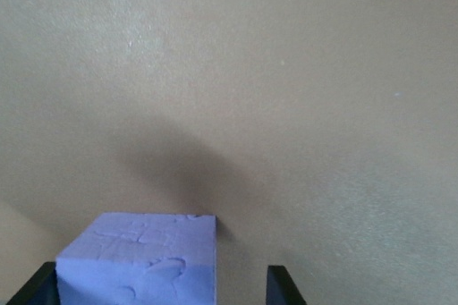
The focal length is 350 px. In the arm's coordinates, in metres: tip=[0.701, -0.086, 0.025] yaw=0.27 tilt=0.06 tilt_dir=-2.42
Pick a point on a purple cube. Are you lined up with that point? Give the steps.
Purple cube: pixel (139, 287)
Spot straight below the gripper: (165, 283)
Gap right in the picture ≈ -0.005 m
Gap up in the picture ≈ 0.014 m
Picture right, in the arm's axes = (cos(yaw), sin(yaw)) = (cos(0.27), sin(0.27)) = (0.964, 0.267)
Picture up, in the arm's axes = (-sin(yaw), cos(yaw)) = (-0.267, 0.964)
Move = gap right × picture right + gap up × picture up = -0.005 × (0.964, 0.267) + 0.014 × (-0.267, 0.964) = (-0.009, 0.012) m
New position = tip + move = (0.701, -0.086) + (-0.009, 0.012) = (0.692, -0.074) m
Length of the move = √((-0.009)² + 0.012²) = 0.015 m
Lined up (within 0.02 m)? 0.015 < 0.02, so yes
